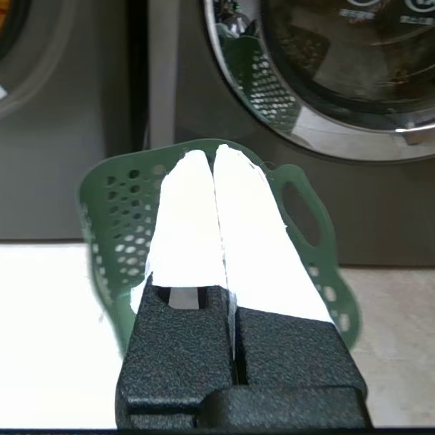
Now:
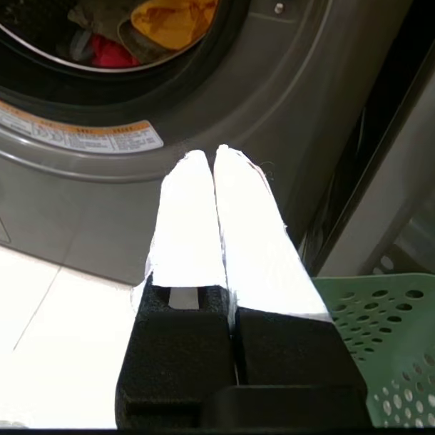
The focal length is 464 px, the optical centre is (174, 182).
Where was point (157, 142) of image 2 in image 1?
[1, 93]
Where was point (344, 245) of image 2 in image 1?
[155, 143]
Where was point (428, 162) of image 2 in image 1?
[171, 52]
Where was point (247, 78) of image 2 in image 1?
[47, 23]
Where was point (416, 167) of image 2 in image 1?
[167, 58]
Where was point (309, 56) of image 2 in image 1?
out of view
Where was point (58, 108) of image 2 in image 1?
out of view
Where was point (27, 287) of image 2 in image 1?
out of view
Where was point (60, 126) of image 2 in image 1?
out of view
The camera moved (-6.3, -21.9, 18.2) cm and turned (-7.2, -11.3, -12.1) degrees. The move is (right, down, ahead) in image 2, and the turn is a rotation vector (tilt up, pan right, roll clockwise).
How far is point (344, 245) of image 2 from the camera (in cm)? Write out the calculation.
Match in image 1: (155, 143)
Lens distortion: small
Corrected for the turn = (155, 143) rotated by (7.2, 11.3, 12.1) degrees = (262, 89)
Disparity in y = 89 - 245 = -156 px
Pixels from centre = 89 - 182 = -93 px
Depth = (focal length * move down - pixels from centre * move ahead) / disparity = (464 * (-21.9) - (-93) * 18.2) / (-156) = (-10161.6 - (-1692.6)) / (-156) = -8469 / (-156) = 54.3 cm
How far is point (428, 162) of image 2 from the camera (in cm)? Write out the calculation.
Match in image 1: (171, 52)
Lens distortion: small
Corrected for the turn = (171, 52) rotated by (7.2, 11.3, 12.1) degrees = (301, -5)
Disparity in y = -5 - 162 = -167 px
Pixels from centre = -5 - 182 = -187 px
Depth = (focal length * move down - pixels from centre * move ahead) / disparity = (464 * (-21.9) - (-187) * 18.2) / (-167) = (-10161.6 - (-3403.4)) / (-167) = -6758.2 / (-167) = 40.5 cm
